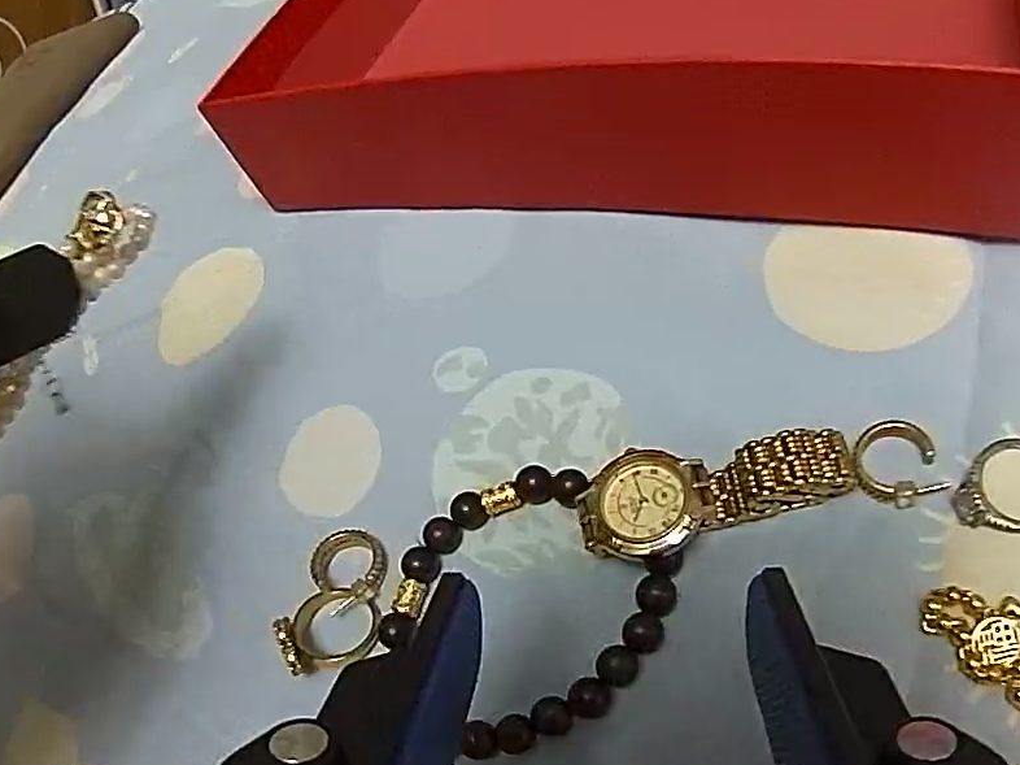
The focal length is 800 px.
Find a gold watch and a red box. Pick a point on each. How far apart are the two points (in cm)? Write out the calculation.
Gold watch: pixel (646, 501), depth ≈ 15.4 cm
Red box: pixel (762, 79), depth ≈ 15.7 cm
Difference in the image plane ≈ 8.9 cm
Depth difference = 15.7 − 15.4 = 0.3 cm
Total distance = √(difference in the image plane² + depth difference²) = √(8.9² + 0.3²) = 8.9 cm
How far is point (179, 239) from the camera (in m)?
0.262
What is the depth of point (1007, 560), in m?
0.138
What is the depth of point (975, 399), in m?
0.157
